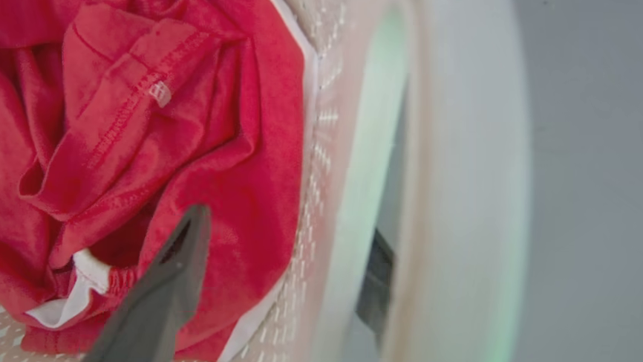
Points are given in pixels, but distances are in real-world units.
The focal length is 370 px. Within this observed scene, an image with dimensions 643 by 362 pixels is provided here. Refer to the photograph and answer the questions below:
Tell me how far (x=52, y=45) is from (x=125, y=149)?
0.06 m

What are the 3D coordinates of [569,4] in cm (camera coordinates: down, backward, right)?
(-9.1, -20.6, 12.7)

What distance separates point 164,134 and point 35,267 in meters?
0.10

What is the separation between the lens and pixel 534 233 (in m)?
0.22

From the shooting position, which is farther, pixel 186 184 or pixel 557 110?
pixel 557 110

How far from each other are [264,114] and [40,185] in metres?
0.11

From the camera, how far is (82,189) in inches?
5.89

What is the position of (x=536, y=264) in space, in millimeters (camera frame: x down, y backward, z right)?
(48, -224, 121)

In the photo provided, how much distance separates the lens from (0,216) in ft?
0.51

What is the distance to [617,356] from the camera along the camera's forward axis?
0.749 ft

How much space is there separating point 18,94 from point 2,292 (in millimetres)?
99

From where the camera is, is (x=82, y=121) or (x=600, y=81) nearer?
(x=82, y=121)

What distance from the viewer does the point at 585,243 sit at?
22.4cm

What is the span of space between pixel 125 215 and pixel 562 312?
0.25 meters

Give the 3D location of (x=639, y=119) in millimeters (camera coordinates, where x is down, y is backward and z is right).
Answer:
(-33, -215, 168)

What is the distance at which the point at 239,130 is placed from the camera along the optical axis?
169mm

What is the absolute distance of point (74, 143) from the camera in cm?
14.6

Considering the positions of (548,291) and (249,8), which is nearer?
(249,8)

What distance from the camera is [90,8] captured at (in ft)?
0.48

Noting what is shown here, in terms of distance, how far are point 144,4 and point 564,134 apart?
22.5cm

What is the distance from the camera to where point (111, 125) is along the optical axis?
0.15 metres
